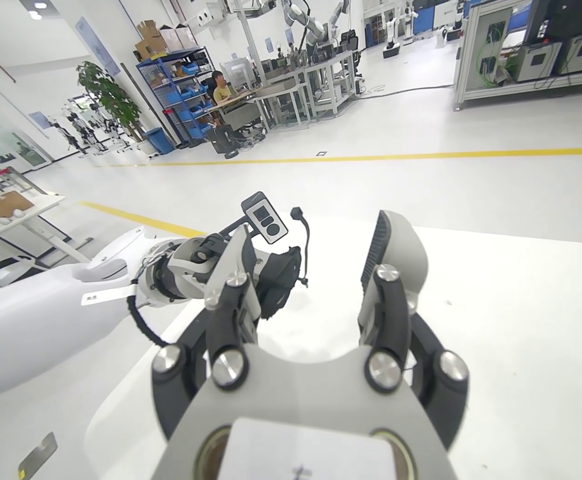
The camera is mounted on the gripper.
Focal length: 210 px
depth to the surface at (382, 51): 4.80 m.
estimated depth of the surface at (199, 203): 2.62 m.
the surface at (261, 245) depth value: 0.61 m.
